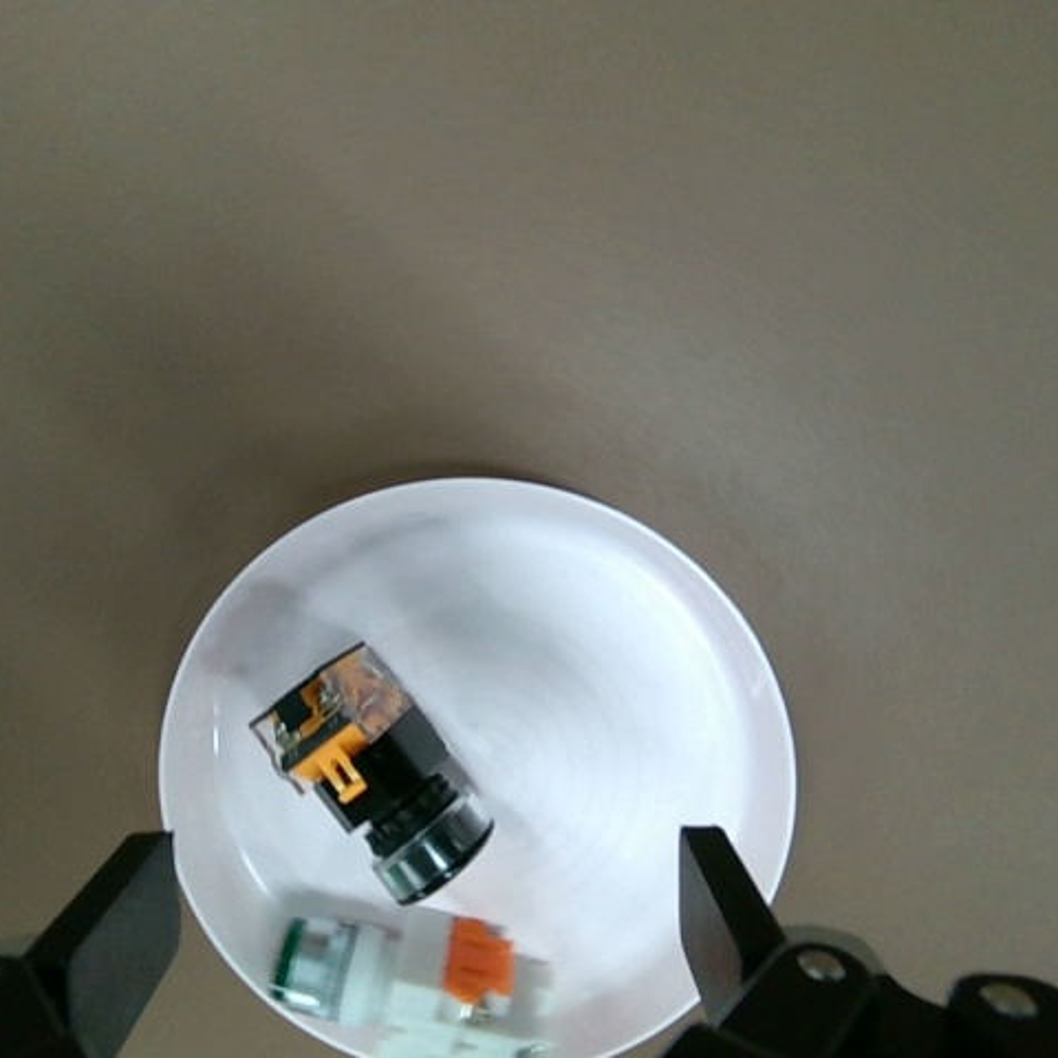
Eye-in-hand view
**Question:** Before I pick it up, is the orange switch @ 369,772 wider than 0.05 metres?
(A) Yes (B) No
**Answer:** B

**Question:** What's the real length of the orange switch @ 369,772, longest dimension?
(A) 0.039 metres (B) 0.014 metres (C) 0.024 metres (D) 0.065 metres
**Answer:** D

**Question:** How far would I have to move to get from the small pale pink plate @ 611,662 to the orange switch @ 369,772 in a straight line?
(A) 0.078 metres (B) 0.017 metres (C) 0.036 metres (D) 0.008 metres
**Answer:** A

